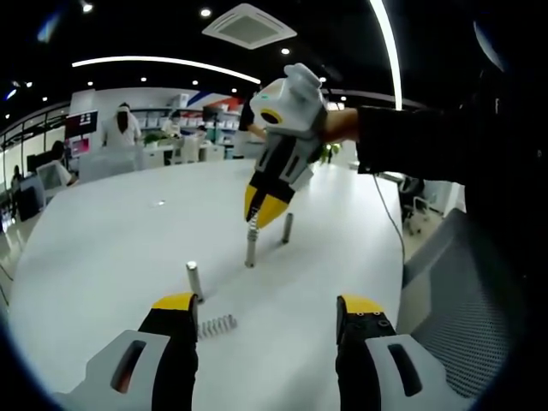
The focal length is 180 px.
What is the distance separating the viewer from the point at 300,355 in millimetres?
139

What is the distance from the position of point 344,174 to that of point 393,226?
0.969m

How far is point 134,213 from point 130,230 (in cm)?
9.7

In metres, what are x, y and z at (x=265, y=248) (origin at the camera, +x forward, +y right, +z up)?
(0.318, -0.012, -0.064)

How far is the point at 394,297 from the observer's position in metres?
0.212

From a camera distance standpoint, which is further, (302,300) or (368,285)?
(368,285)

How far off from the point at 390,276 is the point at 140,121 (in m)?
5.068

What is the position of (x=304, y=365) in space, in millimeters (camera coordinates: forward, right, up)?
(128, 32, -149)

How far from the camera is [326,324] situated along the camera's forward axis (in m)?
0.178

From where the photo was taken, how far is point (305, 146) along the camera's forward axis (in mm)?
204

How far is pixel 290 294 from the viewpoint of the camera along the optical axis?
221 millimetres

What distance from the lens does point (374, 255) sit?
12.64 inches

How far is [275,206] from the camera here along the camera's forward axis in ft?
0.712

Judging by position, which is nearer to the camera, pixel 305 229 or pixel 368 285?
pixel 368 285

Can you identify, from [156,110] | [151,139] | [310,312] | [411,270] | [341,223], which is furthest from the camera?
[156,110]

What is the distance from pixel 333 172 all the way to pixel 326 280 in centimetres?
121.3

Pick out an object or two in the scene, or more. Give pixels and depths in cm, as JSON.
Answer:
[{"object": "loose spring", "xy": [216, 324], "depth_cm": 16.4}]

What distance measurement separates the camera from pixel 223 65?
3198 mm
